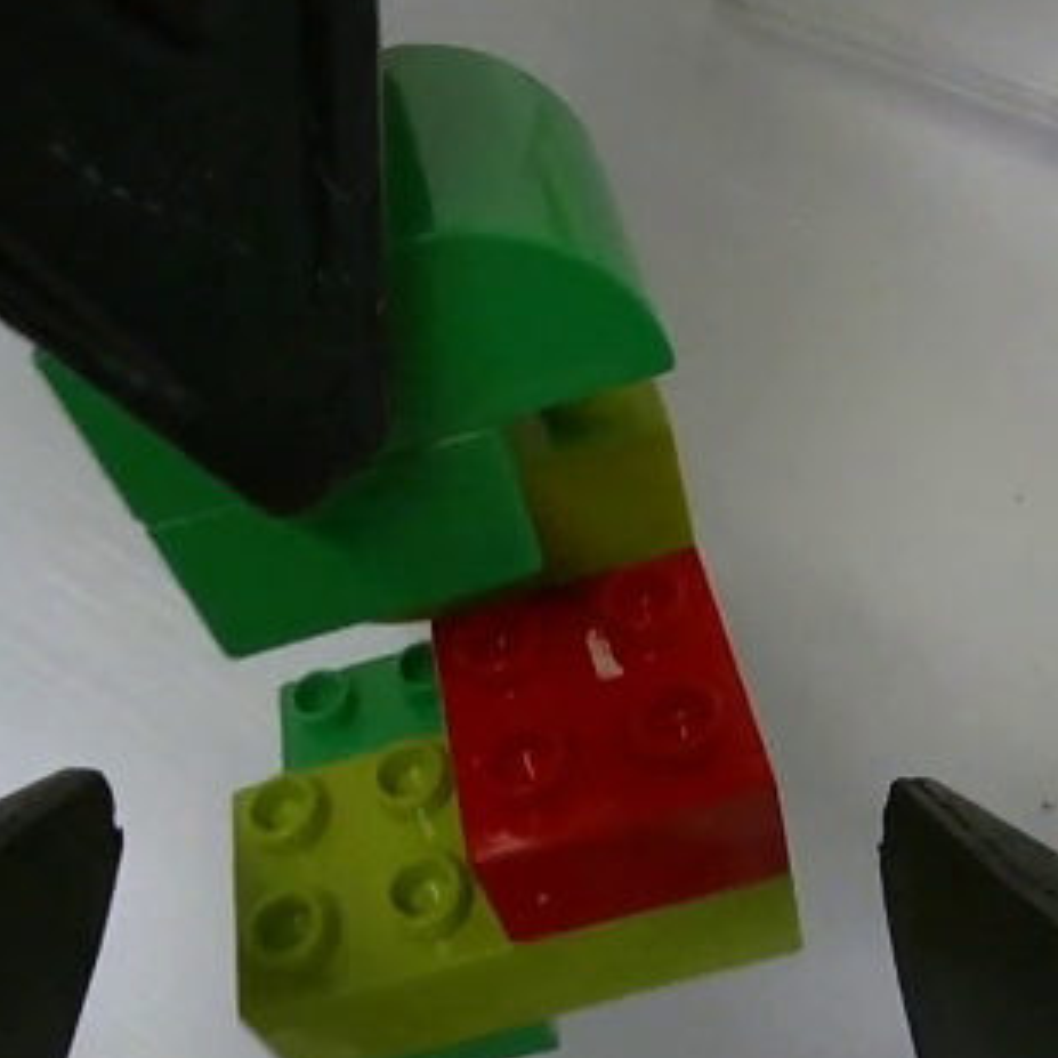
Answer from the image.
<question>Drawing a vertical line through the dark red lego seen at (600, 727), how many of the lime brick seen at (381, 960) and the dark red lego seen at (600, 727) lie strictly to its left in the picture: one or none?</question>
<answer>one</answer>
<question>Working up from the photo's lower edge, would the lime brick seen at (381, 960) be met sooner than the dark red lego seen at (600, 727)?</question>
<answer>yes</answer>
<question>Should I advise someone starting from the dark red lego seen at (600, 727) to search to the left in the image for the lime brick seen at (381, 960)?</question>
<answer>yes</answer>
